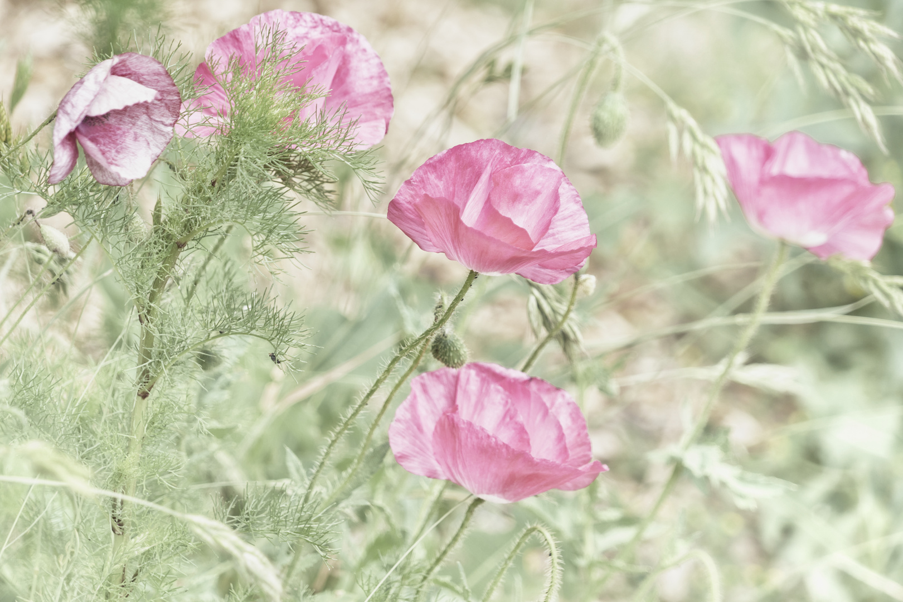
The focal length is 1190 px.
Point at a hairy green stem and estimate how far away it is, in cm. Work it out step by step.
Position in the image: (710, 401)
Edges: (600, 587), (786, 246)
Size in the image = sqrt((786 - 600)^2 + (587 - 246)^2) = 388 px
Actual size: about 13.9 cm
Depth = focal length * actual size / size in the image = 1190 * 13.9 / 388 = 42.6 cm
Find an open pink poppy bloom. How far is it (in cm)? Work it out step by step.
Position in the image: (492, 433)
Edges: (396, 413), (606, 467)
Size in the image = sqrt((606 - 396)^2 + (467 - 413)^2) = 217 px
Actual size: about 6.2 cm
Depth = focal length * actual size / size in the image = 1190 * 6.2 / 217 = 34.0 cm
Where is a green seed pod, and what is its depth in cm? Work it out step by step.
Position in the image: (610, 119)
Edges: (602, 147), (617, 91)
Size in the image = sqrt((617 - 602)^2 + (147 - 91)^2) = 58 px
Actual size: about 2.0 cm
Depth = focal length * actual size / size in the image = 1190 * 2.0 / 58 = 41.0 cm
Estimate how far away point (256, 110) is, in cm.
31.5
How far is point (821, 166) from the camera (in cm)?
44.5
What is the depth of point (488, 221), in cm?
31.7
